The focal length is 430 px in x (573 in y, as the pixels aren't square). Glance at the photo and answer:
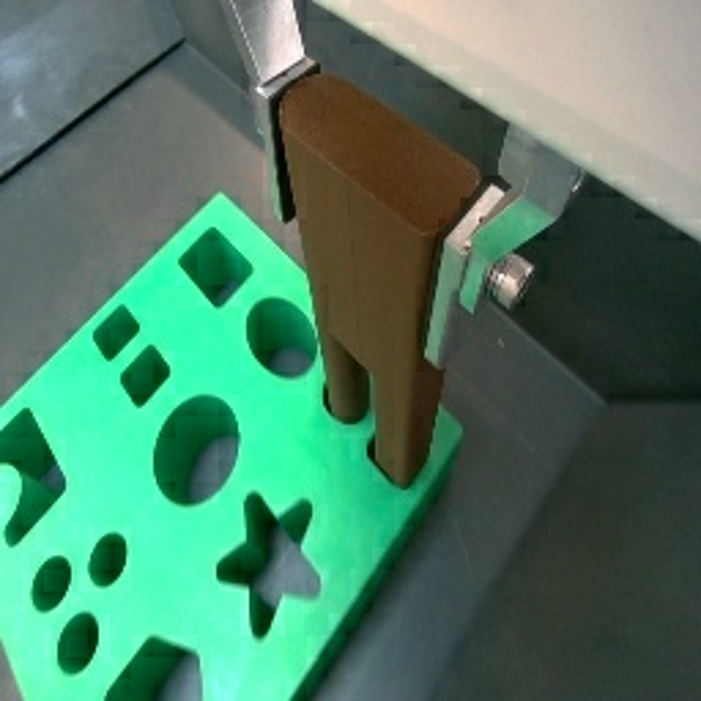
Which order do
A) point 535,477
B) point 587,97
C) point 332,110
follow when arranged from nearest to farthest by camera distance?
point 587,97, point 332,110, point 535,477

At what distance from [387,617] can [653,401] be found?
0.196 meters

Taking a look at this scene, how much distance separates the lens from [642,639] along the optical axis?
181 millimetres

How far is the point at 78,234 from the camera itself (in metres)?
0.416

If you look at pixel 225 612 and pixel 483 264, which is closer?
pixel 483 264

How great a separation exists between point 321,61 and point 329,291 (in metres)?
0.262

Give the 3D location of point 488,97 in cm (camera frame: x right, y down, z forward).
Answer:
(2.6, -3.3, 7.4)

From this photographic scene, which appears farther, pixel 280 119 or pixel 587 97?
pixel 280 119

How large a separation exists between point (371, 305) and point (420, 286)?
0.029 metres

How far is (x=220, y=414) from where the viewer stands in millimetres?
287

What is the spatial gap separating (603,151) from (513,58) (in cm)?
1.8

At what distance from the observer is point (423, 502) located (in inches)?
9.77

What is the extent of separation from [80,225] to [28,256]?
0.169 feet

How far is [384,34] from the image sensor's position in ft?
0.273

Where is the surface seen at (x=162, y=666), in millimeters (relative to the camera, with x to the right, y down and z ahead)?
(-104, 138, 245)

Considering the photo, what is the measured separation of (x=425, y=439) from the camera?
0.209 m

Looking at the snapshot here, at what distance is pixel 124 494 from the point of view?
25.2 cm

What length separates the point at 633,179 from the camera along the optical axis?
65 mm

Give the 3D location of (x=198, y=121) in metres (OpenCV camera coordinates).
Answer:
(-0.158, -0.188, 0.466)

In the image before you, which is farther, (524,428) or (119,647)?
(524,428)

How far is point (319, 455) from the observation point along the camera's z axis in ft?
0.819

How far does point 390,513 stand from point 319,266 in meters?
0.120

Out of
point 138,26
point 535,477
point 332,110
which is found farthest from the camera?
point 138,26
